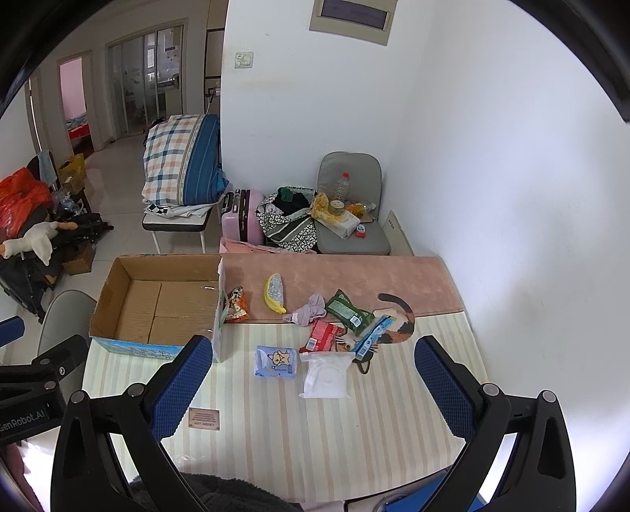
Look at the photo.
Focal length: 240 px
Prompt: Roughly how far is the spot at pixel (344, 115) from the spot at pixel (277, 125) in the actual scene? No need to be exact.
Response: That's roughly 35 cm.

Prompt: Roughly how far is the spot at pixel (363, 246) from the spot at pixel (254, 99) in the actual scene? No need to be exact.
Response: That's roughly 95 cm.

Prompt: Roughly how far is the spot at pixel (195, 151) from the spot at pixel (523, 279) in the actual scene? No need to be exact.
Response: That's roughly 154 cm.

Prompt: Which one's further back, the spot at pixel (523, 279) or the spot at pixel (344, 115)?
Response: My answer is the spot at pixel (344, 115).

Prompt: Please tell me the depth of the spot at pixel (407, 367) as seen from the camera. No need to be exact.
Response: 56 cm from the camera.

